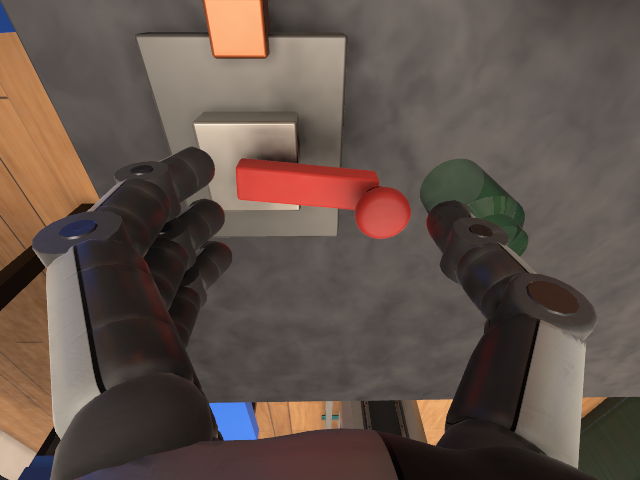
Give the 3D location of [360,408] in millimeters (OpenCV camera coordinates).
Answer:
(112, 468, 834)

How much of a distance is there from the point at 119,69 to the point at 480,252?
0.218m

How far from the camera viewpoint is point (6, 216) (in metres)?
1.125

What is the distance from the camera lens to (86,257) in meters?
0.061

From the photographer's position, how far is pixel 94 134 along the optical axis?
0.202m

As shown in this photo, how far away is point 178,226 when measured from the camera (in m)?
0.112

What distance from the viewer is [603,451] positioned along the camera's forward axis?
2134 millimetres

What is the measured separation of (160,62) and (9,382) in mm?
2661

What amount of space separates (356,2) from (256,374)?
0.393 m

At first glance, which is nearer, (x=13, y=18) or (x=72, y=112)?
(x=13, y=18)

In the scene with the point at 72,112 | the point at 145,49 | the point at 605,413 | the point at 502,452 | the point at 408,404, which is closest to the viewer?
the point at 502,452

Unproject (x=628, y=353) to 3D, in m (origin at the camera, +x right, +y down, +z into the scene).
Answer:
(0.384, 0.141, 0.374)

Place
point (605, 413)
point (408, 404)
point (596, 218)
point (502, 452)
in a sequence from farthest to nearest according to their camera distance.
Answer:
point (605, 413) > point (408, 404) > point (596, 218) > point (502, 452)

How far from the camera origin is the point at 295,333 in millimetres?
339

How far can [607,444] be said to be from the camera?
82.83 inches

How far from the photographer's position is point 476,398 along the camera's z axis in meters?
0.064

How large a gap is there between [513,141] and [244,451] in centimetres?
24.4

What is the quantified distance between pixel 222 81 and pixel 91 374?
165 mm

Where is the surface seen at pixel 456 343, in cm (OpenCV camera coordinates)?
(16.1, 12.2, 35.5)

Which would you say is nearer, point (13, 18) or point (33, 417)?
point (13, 18)

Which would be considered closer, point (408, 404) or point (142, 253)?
point (142, 253)

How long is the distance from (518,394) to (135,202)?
103mm

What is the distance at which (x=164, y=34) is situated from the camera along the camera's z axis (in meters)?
0.154
